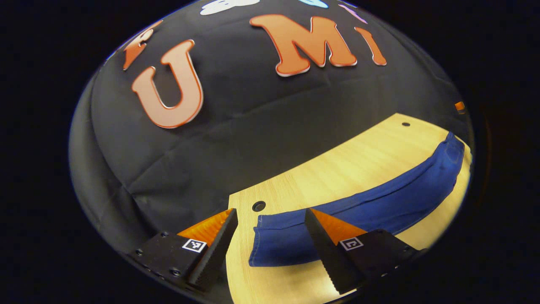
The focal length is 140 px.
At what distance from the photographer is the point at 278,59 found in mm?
316

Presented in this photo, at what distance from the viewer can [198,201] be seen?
0.519 m

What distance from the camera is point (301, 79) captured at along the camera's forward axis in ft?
1.199

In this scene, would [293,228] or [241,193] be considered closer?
[293,228]

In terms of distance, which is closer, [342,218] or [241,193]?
[342,218]

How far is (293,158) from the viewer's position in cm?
53.4

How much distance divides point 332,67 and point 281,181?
0.544 meters

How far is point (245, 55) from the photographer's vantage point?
0.295 metres

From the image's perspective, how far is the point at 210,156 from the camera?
45.0cm

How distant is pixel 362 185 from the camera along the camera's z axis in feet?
1.145

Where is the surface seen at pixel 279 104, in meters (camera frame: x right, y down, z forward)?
(0.031, -0.181, 0.403)

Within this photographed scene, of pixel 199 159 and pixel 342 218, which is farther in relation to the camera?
pixel 199 159

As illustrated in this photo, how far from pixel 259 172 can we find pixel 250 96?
0.326m

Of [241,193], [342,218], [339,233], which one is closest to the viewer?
[339,233]

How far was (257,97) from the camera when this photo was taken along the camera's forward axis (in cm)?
37.9

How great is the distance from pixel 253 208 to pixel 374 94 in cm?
77.1

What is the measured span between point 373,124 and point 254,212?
0.740 m

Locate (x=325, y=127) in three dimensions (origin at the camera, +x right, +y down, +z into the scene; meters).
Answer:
(0.214, -0.118, 0.482)

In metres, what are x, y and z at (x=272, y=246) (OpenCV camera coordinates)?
(0.008, 0.290, 0.293)

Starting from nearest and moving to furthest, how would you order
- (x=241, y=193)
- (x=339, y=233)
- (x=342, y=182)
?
(x=339, y=233)
(x=342, y=182)
(x=241, y=193)

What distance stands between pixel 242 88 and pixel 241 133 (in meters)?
0.168

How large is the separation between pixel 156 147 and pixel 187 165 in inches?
5.88

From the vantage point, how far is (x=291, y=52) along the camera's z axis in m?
0.303
